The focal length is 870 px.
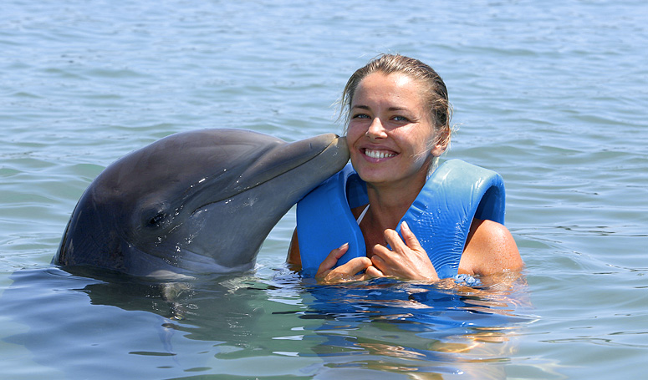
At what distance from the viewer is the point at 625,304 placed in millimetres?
5773

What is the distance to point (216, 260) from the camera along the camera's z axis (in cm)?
563

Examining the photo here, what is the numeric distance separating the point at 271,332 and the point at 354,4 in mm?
24281

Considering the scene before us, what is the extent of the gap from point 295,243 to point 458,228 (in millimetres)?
1357

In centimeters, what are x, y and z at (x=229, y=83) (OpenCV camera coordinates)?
(-167, -189, 1535)

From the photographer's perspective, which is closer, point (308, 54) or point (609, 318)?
point (609, 318)

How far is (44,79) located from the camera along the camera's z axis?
49.3ft

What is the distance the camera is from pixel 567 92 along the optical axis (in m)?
15.0

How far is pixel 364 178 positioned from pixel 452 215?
0.61m

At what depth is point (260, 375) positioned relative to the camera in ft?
14.6

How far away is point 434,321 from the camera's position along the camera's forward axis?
16.5ft

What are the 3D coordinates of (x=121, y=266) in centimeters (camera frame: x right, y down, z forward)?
(-130, 49, 559)

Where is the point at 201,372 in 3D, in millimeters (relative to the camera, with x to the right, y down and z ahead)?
(-640, 953, 4516)

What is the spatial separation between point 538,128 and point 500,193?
268 inches

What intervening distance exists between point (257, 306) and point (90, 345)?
107 cm

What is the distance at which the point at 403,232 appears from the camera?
546 centimetres

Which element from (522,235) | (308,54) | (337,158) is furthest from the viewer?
(308,54)

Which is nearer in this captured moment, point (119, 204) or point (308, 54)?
point (119, 204)

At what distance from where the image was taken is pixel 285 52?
1873 centimetres

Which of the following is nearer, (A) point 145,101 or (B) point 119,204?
(B) point 119,204

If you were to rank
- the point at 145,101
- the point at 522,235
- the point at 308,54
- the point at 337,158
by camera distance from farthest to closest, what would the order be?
the point at 308,54 > the point at 145,101 > the point at 522,235 > the point at 337,158

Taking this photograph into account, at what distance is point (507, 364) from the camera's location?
15.0 ft

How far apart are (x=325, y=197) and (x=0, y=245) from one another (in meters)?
3.25
